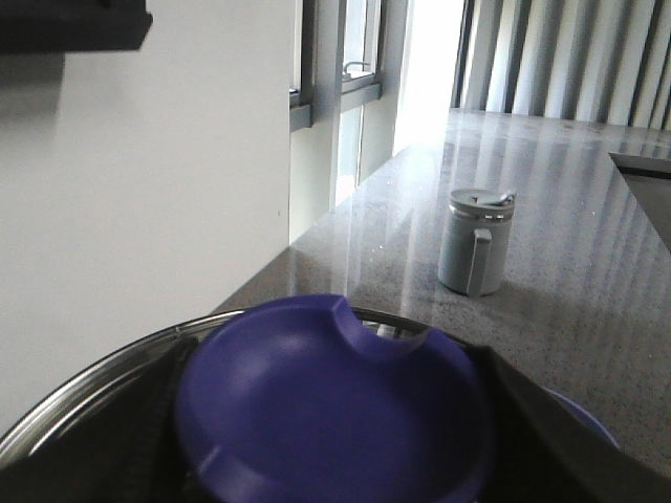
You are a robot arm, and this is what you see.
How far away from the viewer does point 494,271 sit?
Point 494,271 sits about 0.67 m away.
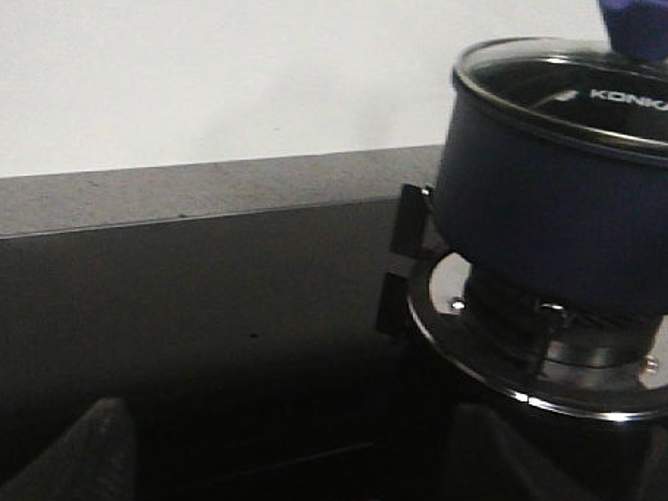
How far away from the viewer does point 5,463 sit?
Point 5,463 sits about 0.31 m away.
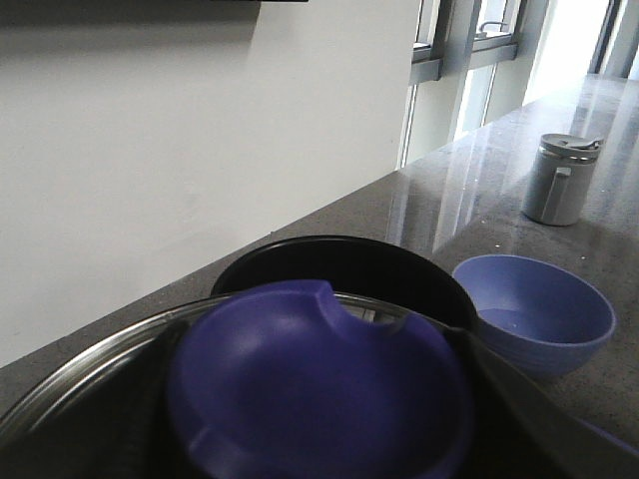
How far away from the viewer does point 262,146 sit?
Point 262,146 sits about 0.59 m away.
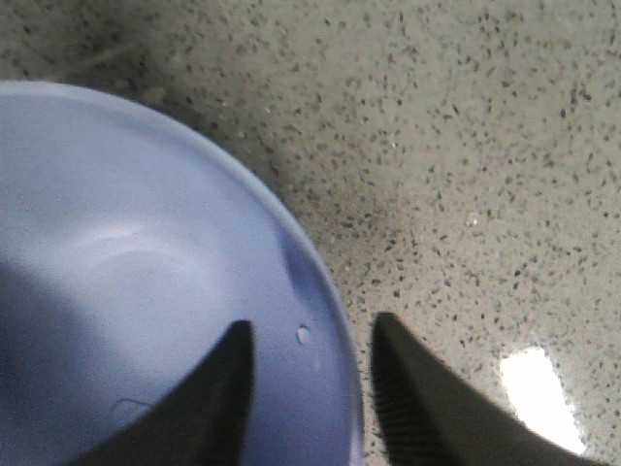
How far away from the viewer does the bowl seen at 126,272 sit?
The bowl seen at 126,272 sits about 0.17 m away.
